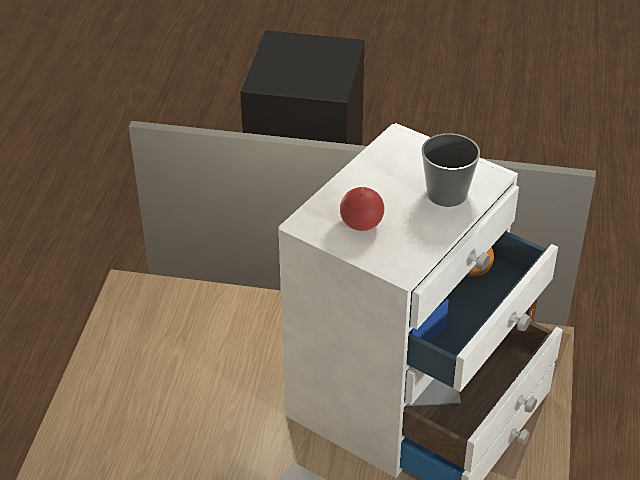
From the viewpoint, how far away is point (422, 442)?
192.6 cm

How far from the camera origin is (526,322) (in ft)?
6.023

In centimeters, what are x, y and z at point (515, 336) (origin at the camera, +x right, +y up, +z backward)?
(34.1, -16.8, -208.7)

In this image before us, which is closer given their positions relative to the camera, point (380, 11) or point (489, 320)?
point (489, 320)

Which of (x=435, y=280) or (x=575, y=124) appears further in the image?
(x=575, y=124)

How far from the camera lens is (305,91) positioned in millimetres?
3171

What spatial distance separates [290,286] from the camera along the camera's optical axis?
6.142 feet

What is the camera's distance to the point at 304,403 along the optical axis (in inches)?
80.38

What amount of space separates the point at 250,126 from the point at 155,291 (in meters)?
1.011

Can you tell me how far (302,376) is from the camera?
6.554 feet

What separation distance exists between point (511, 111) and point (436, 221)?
2119mm

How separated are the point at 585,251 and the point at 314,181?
47.58 inches

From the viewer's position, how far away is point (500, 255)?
6.546ft

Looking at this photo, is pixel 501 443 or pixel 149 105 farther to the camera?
pixel 149 105

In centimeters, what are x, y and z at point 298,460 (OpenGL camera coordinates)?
(-3.6, -37.4, -203.1)

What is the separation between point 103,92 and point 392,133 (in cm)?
215.4

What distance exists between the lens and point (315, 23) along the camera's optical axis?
4249mm

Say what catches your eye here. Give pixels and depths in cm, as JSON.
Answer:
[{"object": "cup", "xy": [449, 156], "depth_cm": 186.0}]
